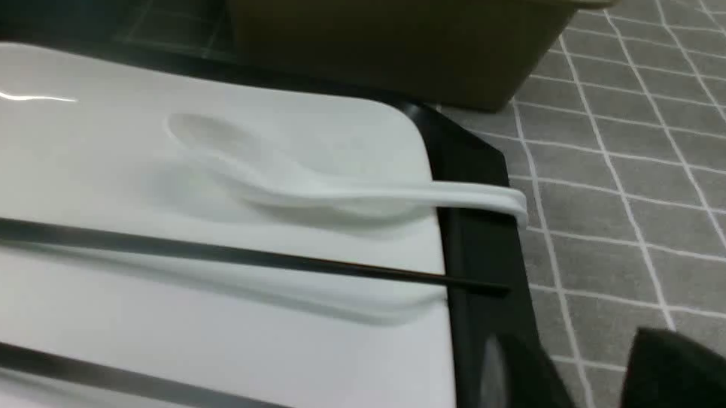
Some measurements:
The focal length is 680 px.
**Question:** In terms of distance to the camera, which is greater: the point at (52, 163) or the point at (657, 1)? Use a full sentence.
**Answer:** Looking at the point at (52, 163) and the point at (657, 1), the one further back is the point at (657, 1).

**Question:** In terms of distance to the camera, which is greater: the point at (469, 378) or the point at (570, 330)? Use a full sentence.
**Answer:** Looking at the point at (469, 378) and the point at (570, 330), the one further back is the point at (570, 330).

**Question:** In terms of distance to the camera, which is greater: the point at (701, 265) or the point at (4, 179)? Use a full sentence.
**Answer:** Looking at the point at (701, 265) and the point at (4, 179), the one further back is the point at (701, 265).

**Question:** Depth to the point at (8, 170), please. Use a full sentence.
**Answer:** The point at (8, 170) has a depth from the camera of 0.290m.

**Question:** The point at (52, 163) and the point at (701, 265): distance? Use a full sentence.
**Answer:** The point at (701, 265) lies at a distance from the point at (52, 163) of about 0.308m.

